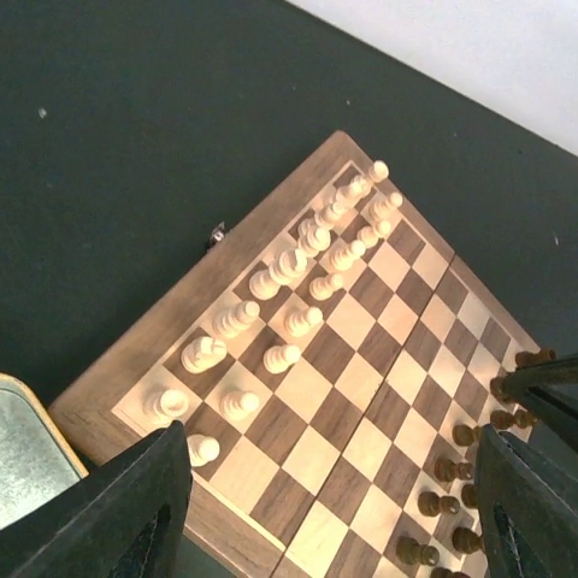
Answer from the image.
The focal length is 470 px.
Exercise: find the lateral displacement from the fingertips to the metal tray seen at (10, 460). From here, 157 millimetres to the left.
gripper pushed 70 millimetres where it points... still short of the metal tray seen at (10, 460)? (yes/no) yes
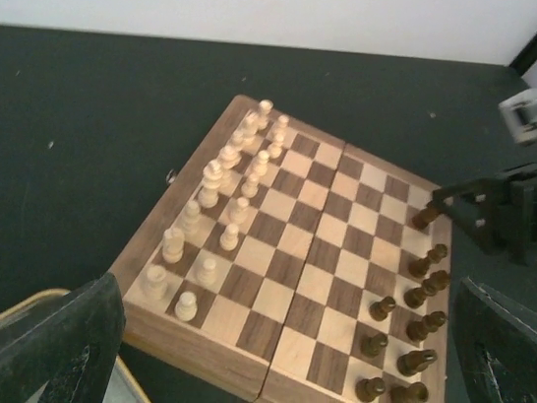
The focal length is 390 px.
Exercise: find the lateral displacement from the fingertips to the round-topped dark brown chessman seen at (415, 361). From here, 96 millimetres to the right.
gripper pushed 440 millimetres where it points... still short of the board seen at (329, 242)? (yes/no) no
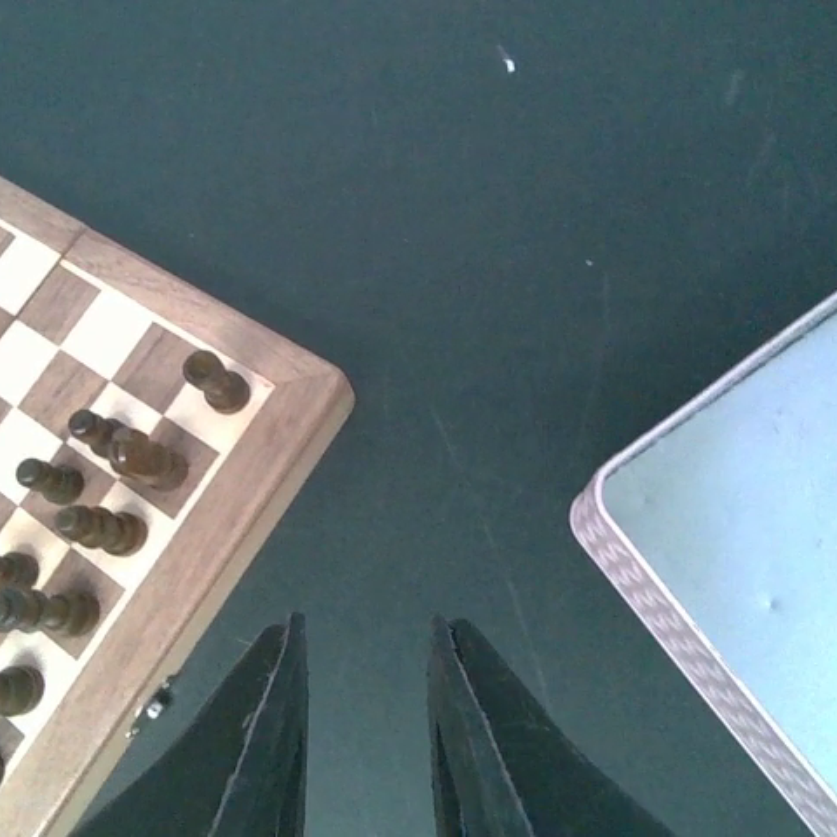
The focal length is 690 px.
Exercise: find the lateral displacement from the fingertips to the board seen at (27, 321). From here, 146 millimetres to the left.
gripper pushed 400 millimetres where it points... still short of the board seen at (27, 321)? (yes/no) no
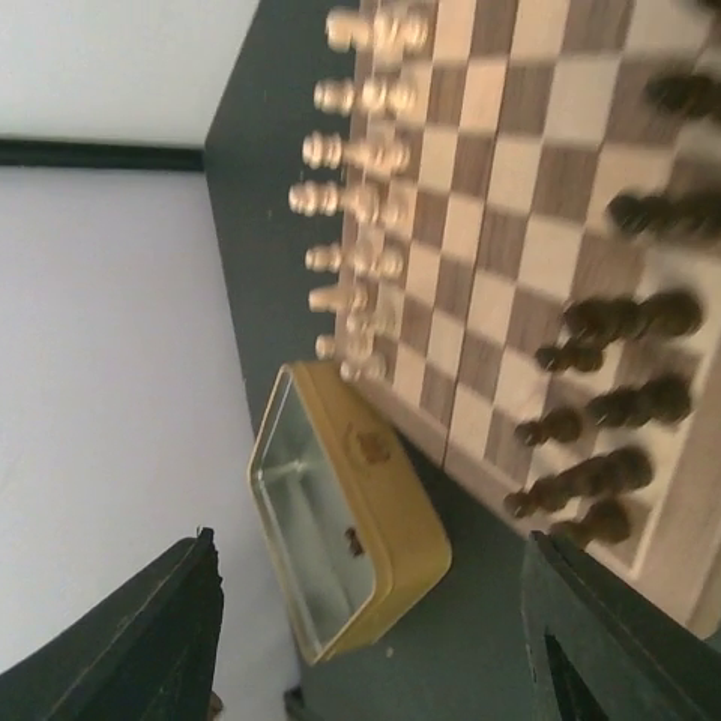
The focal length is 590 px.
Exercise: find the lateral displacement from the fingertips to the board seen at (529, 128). From here, 68 millimetres to the right.
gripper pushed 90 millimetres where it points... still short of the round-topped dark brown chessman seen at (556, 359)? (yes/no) yes
